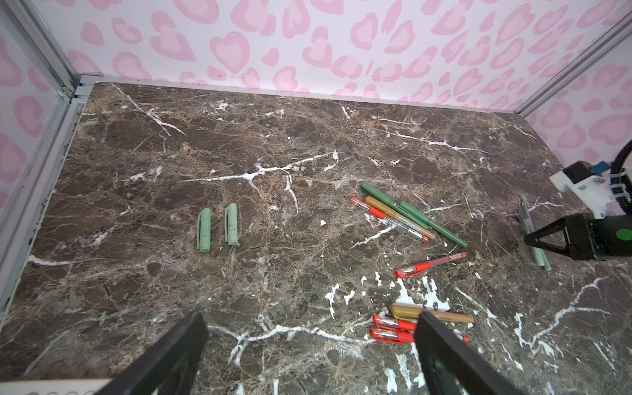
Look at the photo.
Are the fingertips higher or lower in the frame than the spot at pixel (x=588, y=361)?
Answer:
Higher
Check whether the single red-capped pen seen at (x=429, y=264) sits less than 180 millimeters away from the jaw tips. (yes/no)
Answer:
No
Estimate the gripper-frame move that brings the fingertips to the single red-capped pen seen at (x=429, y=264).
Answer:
Right 197 millimeters; down 168 millimeters; forward 213 millimeters
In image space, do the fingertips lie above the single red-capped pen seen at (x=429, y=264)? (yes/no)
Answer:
No
